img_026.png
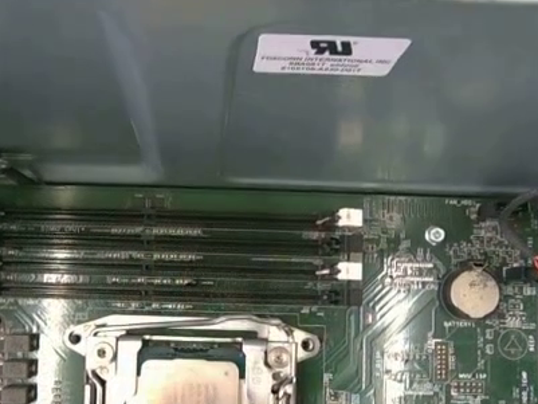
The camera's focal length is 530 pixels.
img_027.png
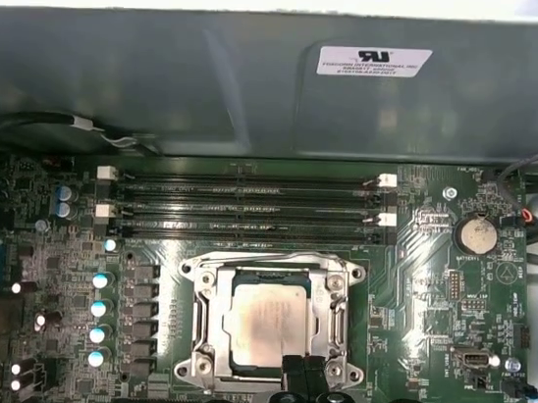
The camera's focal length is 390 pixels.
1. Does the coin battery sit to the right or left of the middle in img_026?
right
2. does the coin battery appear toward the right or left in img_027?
right
